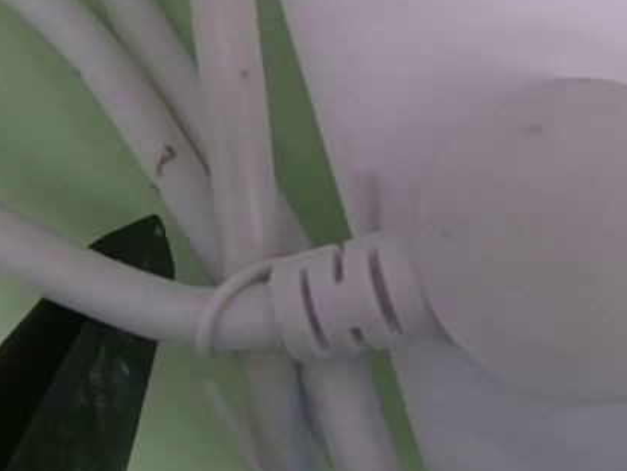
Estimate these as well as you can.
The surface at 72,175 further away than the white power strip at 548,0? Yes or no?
yes
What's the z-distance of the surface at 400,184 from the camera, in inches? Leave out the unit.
4
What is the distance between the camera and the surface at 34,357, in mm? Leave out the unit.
98
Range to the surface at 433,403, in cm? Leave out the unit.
10
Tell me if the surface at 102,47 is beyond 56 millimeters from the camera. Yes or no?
yes
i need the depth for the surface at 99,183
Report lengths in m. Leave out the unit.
0.14
